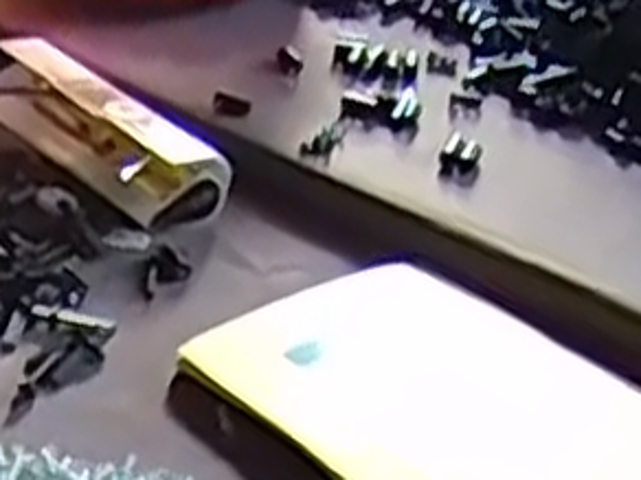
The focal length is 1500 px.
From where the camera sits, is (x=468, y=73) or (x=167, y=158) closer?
(x=167, y=158)

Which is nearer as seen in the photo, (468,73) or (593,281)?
(593,281)

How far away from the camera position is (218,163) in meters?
0.699

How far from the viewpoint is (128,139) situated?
0.710m

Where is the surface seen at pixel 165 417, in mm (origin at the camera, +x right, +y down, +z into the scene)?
(-59, 68, 570)

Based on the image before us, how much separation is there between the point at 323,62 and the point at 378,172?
5.21 inches

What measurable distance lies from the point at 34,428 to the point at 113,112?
0.212 meters

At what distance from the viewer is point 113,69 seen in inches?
31.16

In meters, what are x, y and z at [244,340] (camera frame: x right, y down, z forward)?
(-0.029, 0.039, 0.584)

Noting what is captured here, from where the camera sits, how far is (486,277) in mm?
659

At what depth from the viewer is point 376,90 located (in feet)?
2.637

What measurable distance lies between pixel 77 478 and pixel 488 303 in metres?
0.217

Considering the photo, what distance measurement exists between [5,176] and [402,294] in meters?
0.206

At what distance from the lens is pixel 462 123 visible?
78.6 centimetres

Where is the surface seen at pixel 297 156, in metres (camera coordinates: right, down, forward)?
(-0.011, -0.041, 0.742)

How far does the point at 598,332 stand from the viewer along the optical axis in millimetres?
629

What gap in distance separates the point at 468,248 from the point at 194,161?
0.134m

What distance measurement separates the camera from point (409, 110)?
0.780m

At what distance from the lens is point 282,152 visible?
2.444 ft

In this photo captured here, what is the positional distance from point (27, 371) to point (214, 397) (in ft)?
0.253
